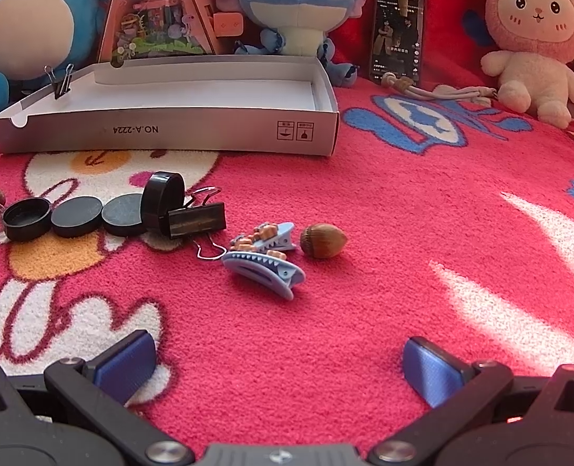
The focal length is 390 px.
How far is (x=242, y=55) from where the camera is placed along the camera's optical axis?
0.449 meters

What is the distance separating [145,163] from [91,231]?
86 mm

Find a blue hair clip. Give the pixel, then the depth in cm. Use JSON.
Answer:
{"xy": [265, 262], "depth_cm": 17.5}

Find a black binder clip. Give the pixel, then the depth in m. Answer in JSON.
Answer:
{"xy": [197, 221], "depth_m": 0.201}

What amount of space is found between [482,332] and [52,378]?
0.551 feet

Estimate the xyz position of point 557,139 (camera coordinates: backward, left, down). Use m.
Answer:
(-0.400, -0.342, -0.121)

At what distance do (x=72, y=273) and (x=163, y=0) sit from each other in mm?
414

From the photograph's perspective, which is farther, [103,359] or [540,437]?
[103,359]

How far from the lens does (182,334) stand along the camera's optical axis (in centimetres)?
15.4

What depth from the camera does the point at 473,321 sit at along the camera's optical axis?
6.52 inches

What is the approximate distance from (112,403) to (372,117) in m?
0.364

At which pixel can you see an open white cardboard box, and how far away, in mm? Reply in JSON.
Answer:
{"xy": [161, 123], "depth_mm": 273}

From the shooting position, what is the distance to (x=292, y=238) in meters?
0.212

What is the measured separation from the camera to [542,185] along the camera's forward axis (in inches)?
11.70

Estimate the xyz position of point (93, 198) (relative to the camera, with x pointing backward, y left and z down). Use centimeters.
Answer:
(-21.7, 11.7, -2.2)

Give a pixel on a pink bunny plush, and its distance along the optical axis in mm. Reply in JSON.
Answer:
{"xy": [534, 42], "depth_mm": 436}

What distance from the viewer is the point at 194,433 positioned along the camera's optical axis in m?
0.118

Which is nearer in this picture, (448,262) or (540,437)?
(540,437)

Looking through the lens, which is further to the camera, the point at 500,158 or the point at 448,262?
the point at 500,158

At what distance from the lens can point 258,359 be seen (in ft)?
0.480

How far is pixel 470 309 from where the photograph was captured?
17.2cm

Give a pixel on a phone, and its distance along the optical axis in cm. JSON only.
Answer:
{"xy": [398, 33], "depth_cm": 50.9}
